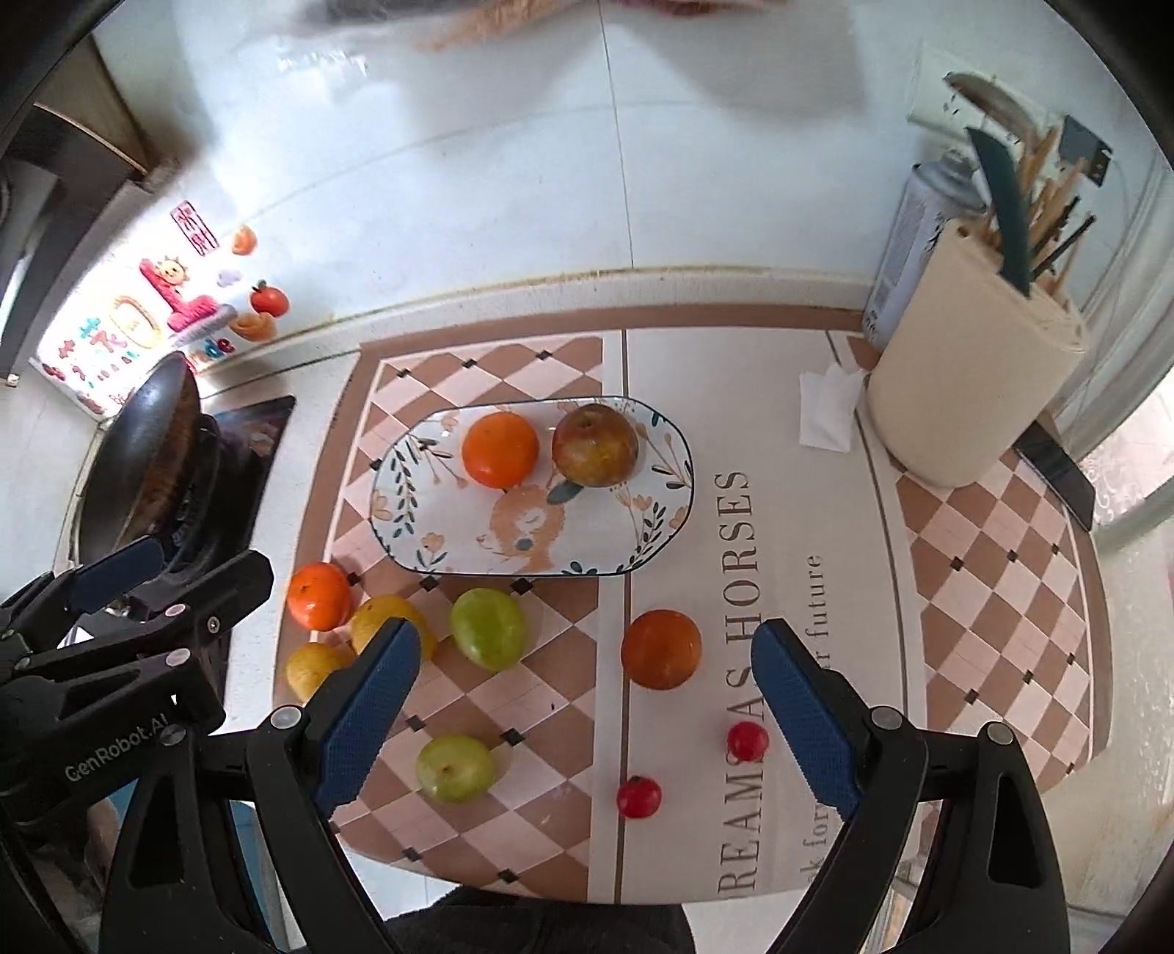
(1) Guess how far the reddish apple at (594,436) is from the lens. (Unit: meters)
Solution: 0.328m
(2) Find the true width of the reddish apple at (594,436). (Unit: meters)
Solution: 0.065m
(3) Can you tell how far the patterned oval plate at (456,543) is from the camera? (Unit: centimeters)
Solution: 36.8cm
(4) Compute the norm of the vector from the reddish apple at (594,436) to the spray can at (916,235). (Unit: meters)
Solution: 0.347m
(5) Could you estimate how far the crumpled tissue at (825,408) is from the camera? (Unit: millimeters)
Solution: 355mm
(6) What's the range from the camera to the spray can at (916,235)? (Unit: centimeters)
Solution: 26.7cm
